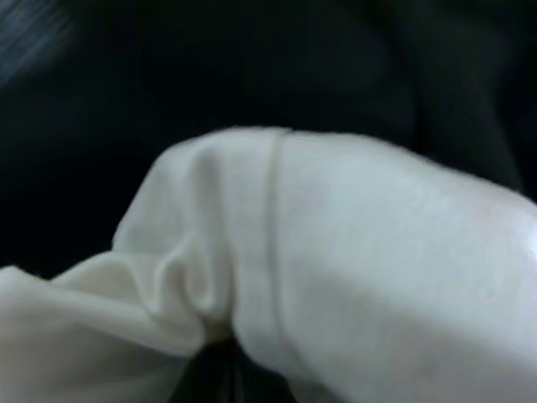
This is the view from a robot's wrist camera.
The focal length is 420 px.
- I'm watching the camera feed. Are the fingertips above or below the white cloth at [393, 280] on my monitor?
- Below.
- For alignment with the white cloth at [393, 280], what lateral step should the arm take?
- 36 millimeters right.
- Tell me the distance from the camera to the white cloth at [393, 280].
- 92 millimeters.
